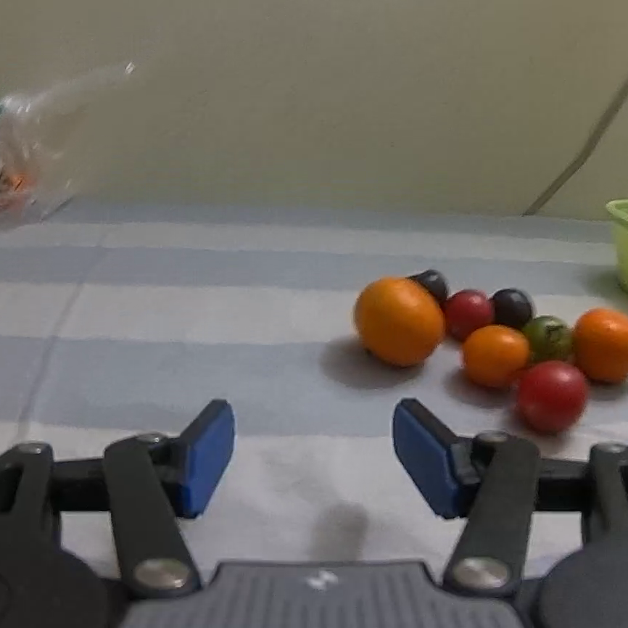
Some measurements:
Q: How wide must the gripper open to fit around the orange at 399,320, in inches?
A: 1.6 inches.
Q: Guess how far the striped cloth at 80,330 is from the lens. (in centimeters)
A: 25.2 centimeters.
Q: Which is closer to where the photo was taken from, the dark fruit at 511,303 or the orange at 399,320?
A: The orange.
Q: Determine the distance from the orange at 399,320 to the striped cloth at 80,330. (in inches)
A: 6.1 inches.
